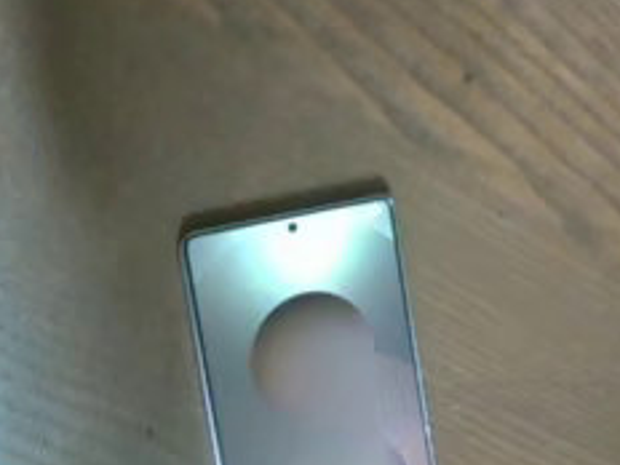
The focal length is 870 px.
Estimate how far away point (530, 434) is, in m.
0.35
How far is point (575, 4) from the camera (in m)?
0.36
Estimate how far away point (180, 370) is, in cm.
29.2
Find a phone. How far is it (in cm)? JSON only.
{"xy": [295, 273], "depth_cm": 29.9}
